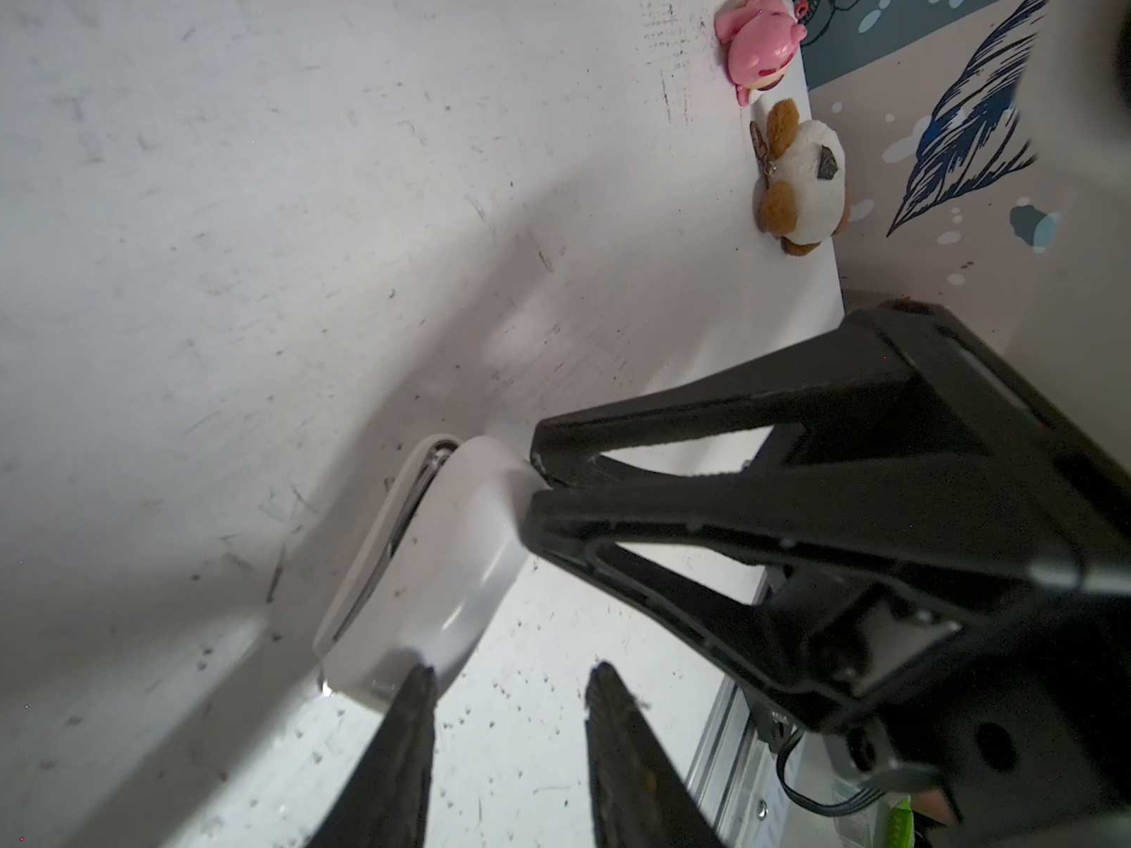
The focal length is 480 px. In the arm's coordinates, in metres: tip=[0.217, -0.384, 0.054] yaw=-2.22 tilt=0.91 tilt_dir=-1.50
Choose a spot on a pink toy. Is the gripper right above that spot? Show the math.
Pink toy: pixel (760, 33)
Going straight down, the gripper lands at: (468, 671)
Offset right in the picture ≈ 0.201 m
Offset up in the picture ≈ 0.257 m
Picture right, in the arm's axes = (cos(yaw), sin(yaw)) = (cos(-2.22), sin(-2.22)) = (-0.605, -0.797)
Picture up, in the arm's axes = (-sin(yaw), cos(yaw)) = (0.797, -0.605)
Move = offset right × picture right + offset up × picture up = 0.201 × (-0.605, -0.797) + 0.257 × (0.797, -0.605) = (0.083, -0.316) m
Goal = tip + move = (0.217, -0.384) + (0.083, -0.316) = (0.300, -0.700) m
Length of the move = √(0.083² + (-0.316)²) = 0.327 m
Lined up (within 0.02 m)? 0.327 ≥ 0.02, so no
